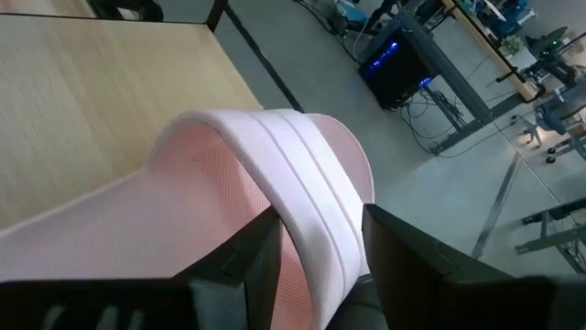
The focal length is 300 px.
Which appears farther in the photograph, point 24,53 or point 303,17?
point 303,17

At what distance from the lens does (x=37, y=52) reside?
14.3 centimetres

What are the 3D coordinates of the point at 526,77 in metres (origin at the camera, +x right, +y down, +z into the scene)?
(1.732, -0.672, 2.238)

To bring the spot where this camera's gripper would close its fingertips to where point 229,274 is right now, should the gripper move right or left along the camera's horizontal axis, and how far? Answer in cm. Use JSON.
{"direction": "left", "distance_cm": 2.4}

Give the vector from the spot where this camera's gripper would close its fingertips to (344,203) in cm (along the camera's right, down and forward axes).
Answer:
(0.9, -0.2, 1.7)

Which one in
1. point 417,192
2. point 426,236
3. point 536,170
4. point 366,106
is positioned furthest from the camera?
point 536,170

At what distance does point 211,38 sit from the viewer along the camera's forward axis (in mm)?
222

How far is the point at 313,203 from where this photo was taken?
11.0 cm

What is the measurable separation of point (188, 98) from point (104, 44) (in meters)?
0.05

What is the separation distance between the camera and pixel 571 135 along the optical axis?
4.08m

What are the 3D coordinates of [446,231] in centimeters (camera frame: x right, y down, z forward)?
(108.7, 48.5, 217.6)

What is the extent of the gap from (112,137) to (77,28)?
7.1cm

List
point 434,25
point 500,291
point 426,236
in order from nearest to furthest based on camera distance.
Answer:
point 500,291
point 426,236
point 434,25

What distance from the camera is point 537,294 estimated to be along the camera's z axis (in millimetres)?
38

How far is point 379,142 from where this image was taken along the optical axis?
226.2 centimetres

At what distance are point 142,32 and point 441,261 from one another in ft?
0.68

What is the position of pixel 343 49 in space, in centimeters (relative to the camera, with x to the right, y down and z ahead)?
(41.0, -105.5, 270.1)

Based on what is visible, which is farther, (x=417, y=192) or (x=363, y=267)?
(x=417, y=192)

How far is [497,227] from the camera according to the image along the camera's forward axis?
2.62 m

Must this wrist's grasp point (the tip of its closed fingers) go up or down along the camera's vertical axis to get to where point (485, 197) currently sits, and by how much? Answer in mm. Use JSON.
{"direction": "down", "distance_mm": 285}

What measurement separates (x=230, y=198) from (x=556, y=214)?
149.02 inches

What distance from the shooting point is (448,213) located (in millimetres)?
2310

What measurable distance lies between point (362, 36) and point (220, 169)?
3148mm

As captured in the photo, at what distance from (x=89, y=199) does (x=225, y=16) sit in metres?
2.17

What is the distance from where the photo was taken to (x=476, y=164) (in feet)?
10.11

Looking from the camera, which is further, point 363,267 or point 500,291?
point 363,267

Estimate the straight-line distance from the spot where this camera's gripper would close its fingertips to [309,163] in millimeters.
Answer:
24
